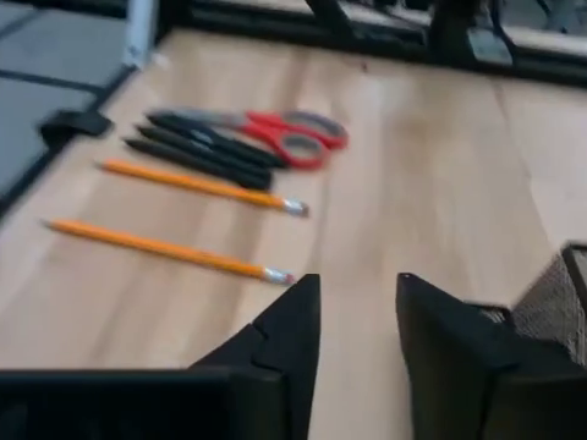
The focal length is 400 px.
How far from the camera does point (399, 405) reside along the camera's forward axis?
0.713ft

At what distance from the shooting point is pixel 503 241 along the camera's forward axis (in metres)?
0.304

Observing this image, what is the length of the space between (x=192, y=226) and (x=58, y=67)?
215.0 cm

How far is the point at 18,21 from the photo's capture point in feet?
7.547

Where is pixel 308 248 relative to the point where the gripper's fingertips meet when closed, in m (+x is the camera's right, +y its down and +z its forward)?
(-0.006, 0.002, 0.180)

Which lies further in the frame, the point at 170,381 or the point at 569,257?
the point at 569,257

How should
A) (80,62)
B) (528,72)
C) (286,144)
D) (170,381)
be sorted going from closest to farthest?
1. (170,381)
2. (286,144)
3. (528,72)
4. (80,62)

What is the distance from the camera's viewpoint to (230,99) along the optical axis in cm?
41.3

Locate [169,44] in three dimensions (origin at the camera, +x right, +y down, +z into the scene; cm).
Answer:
(-14.8, -21.0, 48.1)

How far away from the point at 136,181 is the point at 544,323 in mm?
300

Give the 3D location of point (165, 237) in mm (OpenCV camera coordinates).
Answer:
(-91, 13, 289)

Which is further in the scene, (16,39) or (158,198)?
(16,39)

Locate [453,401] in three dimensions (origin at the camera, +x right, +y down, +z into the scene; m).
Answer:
(0.028, 0.032, 0.067)

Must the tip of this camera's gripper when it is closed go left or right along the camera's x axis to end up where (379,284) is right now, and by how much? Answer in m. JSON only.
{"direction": "right", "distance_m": 0.043}

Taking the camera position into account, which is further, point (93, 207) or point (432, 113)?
point (432, 113)

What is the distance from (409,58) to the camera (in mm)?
493

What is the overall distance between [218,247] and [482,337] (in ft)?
0.776

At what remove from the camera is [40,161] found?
333 millimetres

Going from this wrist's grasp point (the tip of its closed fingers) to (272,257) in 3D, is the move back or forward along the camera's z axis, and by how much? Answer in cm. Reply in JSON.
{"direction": "forward", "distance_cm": 17.4}

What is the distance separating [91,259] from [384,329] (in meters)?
0.200

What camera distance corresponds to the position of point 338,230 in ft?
0.990

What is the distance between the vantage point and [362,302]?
26.1cm

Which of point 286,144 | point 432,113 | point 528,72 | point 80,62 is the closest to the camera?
point 286,144

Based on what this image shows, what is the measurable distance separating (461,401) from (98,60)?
2.404m

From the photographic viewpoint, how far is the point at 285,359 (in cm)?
6.2

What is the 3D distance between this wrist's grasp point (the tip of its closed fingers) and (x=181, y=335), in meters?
0.164

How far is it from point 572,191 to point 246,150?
0.989ft
